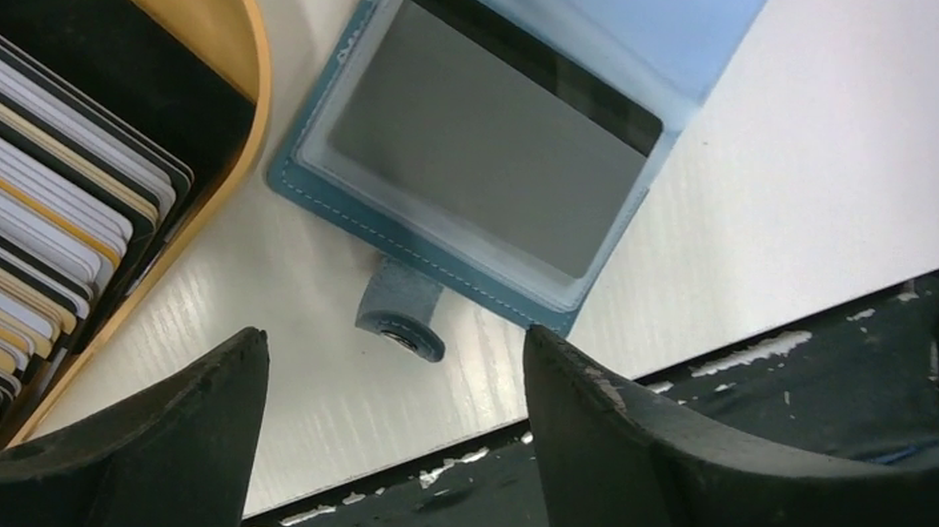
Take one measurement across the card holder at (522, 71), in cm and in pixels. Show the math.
Actual size ≈ 9.9 cm
Edge pixels: (359, 7), (650, 182)
Size in pixels = sqrt((650 - 359)^2 + (182 - 7)^2) = 340 px
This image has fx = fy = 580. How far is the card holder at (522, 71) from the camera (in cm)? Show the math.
Depth = focal length * actual size / size in pixels = 580 * 9.9 / 340 = 16.9 cm
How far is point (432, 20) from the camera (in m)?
0.15
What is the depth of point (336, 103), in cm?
15.6
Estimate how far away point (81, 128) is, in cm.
12.7
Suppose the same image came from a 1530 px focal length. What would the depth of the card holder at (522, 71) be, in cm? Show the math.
Depth = focal length * actual size / size in pixels = 1530 * 9.9 / 340 = 44.5 cm
